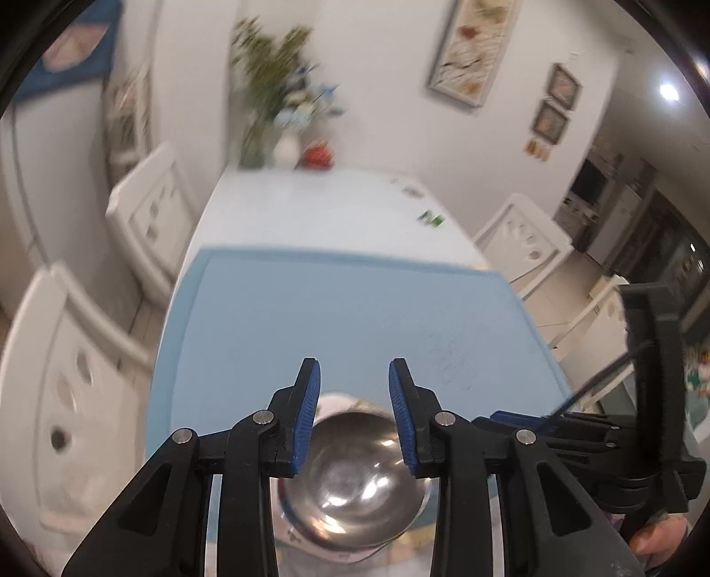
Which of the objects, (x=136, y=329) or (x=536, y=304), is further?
(x=536, y=304)

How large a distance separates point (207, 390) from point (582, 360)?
133.1 cm

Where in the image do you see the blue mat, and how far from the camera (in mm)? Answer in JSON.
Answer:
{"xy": [333, 311], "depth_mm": 450}

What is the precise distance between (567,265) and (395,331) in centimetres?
407.4

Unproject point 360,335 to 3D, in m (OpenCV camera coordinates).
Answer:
(0.014, 0.062, 0.429)

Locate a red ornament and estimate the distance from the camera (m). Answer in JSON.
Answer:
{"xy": [317, 156], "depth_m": 0.851}

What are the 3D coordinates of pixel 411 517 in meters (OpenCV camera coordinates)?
(0.047, 0.178, 0.162)

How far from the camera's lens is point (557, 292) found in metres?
2.373

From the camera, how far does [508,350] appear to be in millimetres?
479

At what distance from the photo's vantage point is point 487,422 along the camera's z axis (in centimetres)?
15.6

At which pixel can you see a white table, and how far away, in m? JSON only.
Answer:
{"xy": [320, 204], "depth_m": 0.722}

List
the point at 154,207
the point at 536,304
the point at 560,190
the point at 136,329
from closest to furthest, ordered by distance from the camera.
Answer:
the point at 154,207, the point at 136,329, the point at 560,190, the point at 536,304

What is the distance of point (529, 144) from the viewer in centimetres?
101.4

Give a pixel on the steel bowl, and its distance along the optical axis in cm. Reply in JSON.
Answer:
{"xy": [355, 484], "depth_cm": 18.6}

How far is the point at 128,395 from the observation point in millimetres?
312

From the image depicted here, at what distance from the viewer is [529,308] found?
2000 millimetres

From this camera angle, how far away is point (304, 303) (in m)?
0.446

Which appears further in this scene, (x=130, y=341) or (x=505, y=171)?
(x=505, y=171)

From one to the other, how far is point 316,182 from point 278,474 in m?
0.875

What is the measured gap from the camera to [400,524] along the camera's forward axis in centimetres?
15.8

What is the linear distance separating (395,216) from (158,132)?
2.581 feet
